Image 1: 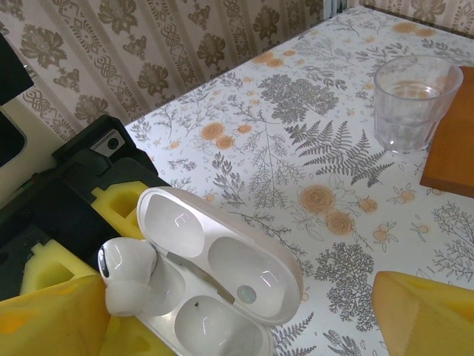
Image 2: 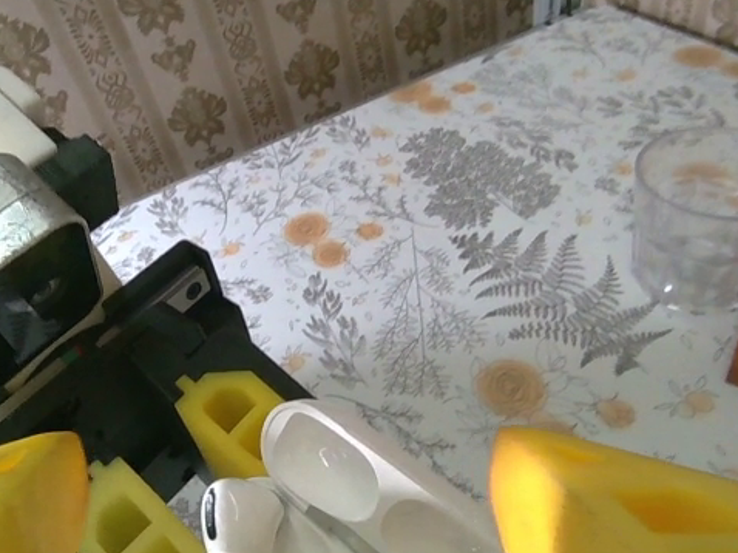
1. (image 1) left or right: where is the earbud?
left
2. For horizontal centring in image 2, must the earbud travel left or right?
right
